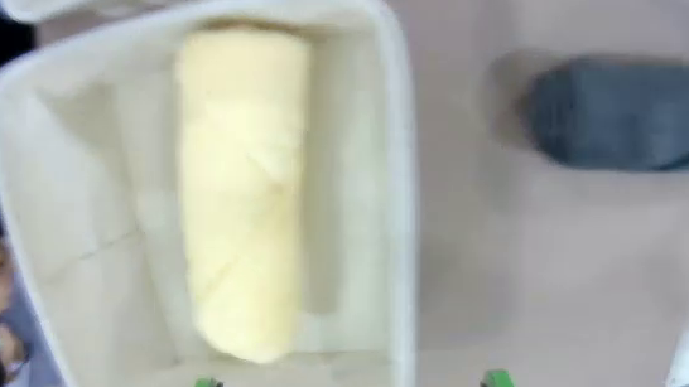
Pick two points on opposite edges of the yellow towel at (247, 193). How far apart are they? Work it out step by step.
Physical span ≈ 8.0 cm
Edge pixels: (178, 191), (302, 196)
Apparent span = √((302 − 178)² + (196 − 191)²) = 124 px
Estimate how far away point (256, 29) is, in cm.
22.9
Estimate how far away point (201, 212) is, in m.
0.273
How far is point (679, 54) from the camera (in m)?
0.274
